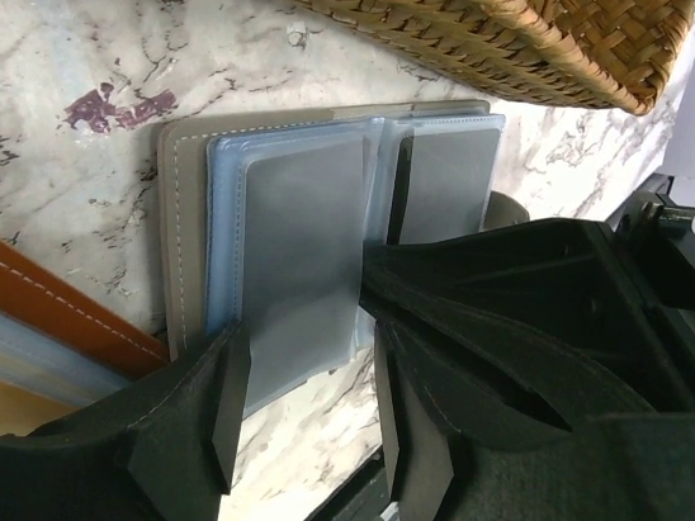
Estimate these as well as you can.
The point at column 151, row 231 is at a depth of 12.6 cm.
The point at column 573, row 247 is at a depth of 15.8 cm.
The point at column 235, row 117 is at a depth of 13.3 cm.
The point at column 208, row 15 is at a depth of 11.8 cm.
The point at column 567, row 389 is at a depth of 11.8 cm.
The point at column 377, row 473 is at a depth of 29.2 cm.
